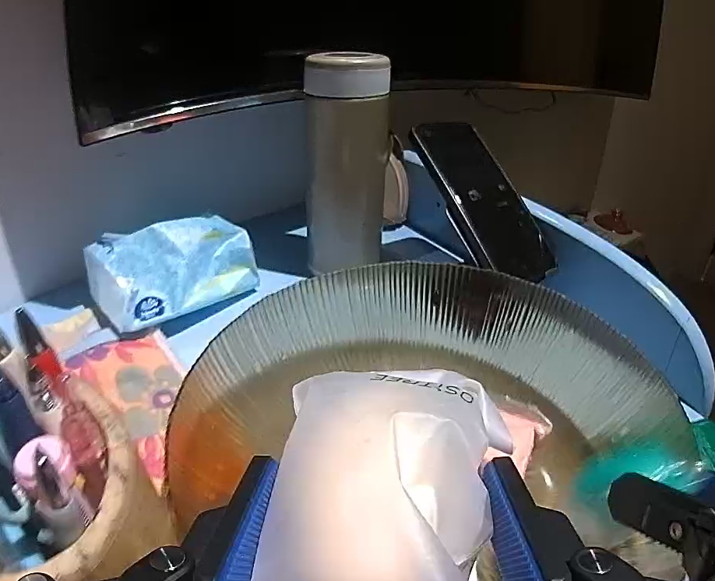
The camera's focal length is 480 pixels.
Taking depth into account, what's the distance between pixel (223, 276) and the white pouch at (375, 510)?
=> The distance is about 33.0 cm.
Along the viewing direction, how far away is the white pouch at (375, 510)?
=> Roughly 9.2 cm from the viewpoint.
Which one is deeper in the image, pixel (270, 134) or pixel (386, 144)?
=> My answer is pixel (270, 134).
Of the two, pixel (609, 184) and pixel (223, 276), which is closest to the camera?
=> The nearer one is pixel (223, 276).
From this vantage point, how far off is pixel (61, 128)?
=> Somewhere near 36.6 cm.
